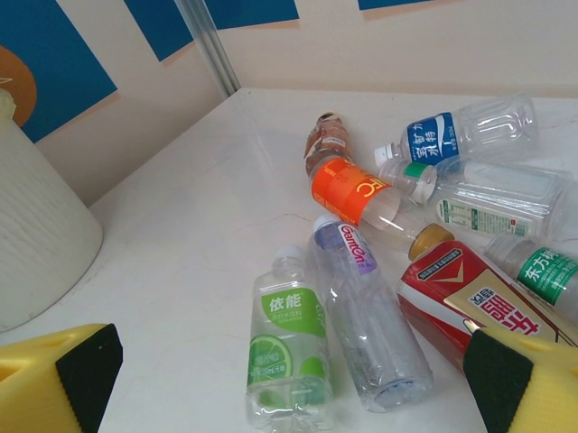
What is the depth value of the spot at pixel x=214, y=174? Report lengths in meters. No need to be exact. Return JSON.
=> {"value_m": 0.58}
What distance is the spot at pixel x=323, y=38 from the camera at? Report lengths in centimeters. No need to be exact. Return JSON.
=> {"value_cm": 60}
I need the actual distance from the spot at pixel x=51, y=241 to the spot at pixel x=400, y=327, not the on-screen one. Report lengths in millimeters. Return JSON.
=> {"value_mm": 444}
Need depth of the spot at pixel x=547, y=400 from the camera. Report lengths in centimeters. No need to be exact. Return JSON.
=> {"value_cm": 7}
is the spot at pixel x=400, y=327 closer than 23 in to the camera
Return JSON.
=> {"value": true}
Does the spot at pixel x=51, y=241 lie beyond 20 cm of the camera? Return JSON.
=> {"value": true}
